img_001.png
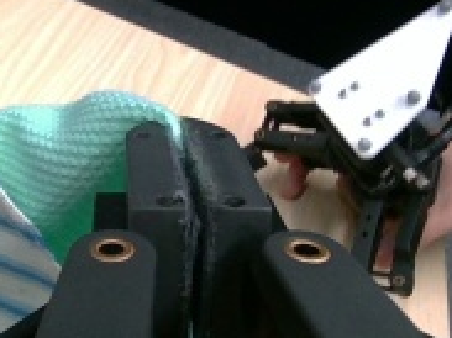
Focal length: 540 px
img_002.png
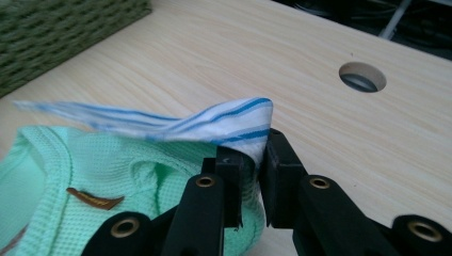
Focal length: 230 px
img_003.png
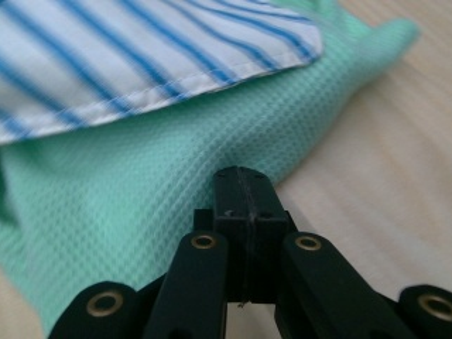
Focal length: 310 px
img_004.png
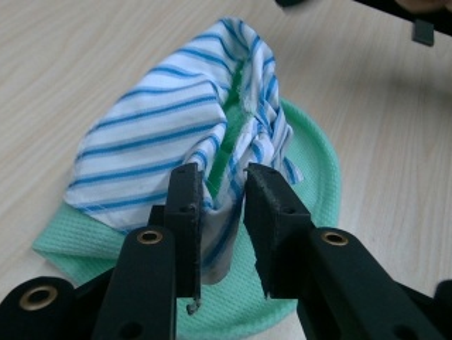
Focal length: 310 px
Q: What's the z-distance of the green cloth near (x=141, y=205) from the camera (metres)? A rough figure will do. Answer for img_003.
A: Close to 0.09 m.
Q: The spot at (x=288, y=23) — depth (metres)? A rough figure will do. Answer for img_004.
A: That's 0.32 m.
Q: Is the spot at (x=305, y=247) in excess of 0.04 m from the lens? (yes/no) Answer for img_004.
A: yes
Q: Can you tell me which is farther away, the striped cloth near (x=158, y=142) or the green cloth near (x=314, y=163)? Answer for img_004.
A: That would be the green cloth.
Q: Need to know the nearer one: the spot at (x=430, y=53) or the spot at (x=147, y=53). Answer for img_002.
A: The spot at (x=147, y=53) is closer to the camera.
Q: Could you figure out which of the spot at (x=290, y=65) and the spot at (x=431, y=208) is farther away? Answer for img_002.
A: The farther one is the spot at (x=290, y=65).
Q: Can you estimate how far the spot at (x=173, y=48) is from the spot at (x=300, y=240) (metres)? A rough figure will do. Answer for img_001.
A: Best guess: 0.44 m.
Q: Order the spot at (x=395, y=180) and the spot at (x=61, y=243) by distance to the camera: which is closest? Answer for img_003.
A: The closer one is the spot at (x=61, y=243).
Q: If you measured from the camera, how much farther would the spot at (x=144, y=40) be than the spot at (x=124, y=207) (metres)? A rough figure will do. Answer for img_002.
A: Approximately 0.12 m.
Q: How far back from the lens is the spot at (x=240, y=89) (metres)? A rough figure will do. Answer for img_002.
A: 0.25 m.
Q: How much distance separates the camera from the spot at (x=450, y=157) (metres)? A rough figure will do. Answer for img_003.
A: 0.12 m.
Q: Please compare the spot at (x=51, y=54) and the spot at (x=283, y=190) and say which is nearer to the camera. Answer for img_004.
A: That's the spot at (x=283, y=190).
